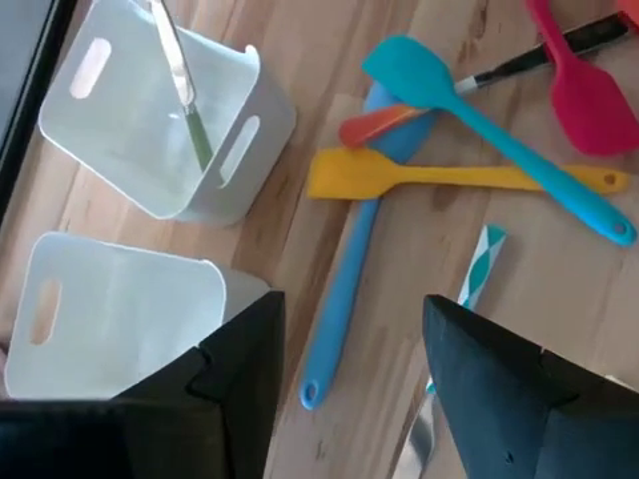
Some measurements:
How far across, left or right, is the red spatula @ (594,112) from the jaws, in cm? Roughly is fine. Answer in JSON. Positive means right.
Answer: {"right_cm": 16}
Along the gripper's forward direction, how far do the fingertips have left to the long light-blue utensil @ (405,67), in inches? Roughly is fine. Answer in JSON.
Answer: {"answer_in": 9}
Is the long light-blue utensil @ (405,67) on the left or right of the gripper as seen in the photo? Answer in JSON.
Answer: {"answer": "right"}
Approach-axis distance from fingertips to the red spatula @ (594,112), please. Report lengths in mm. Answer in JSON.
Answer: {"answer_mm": 177}
